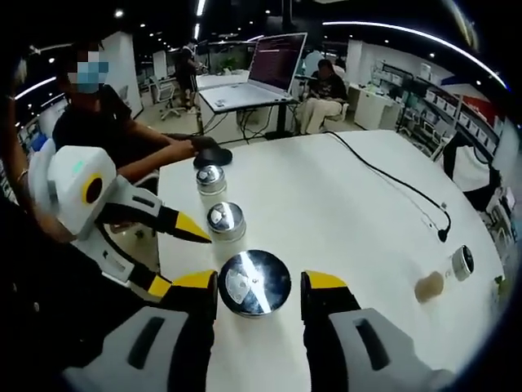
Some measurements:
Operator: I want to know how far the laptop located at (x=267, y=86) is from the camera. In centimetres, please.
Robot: ~57.0 centimetres
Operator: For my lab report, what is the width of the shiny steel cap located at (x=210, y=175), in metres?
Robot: ~0.043 metres
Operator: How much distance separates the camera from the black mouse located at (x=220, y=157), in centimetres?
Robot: ~41.4 centimetres
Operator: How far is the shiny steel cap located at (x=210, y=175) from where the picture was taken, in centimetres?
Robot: ~25.0 centimetres
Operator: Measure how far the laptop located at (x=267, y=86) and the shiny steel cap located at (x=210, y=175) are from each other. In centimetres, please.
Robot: ~51.9 centimetres
